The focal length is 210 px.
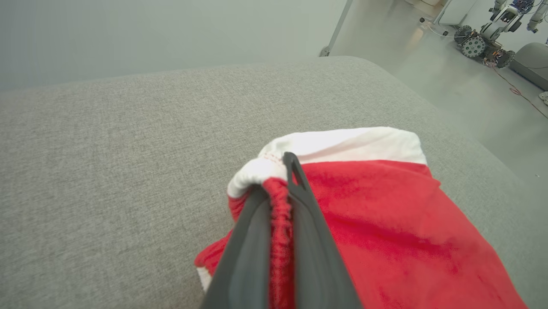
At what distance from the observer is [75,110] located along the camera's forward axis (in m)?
0.164

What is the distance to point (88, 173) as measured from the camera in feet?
0.428

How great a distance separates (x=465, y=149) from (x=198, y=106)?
354 mm

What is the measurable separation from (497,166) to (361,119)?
0.229 m

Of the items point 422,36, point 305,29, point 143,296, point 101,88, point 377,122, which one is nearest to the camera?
point 143,296

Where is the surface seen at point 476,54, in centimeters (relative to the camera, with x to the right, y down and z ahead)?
(200.3, -92.9, 195.9)

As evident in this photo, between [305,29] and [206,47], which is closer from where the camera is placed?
[206,47]

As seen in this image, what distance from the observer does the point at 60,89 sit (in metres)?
0.177

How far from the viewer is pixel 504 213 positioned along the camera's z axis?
21.9 centimetres

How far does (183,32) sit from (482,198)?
589 millimetres

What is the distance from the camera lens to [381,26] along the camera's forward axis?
81.54 inches

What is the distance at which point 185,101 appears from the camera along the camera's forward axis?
19.9 centimetres

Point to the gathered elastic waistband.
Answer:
[280, 205]

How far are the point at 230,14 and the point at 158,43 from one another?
0.178 metres

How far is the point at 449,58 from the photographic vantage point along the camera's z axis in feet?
6.306

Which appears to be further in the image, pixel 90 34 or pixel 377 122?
pixel 90 34

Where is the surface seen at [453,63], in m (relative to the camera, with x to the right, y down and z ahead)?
(1.654, -0.785, 1.859)

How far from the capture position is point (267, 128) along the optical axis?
0.198 meters
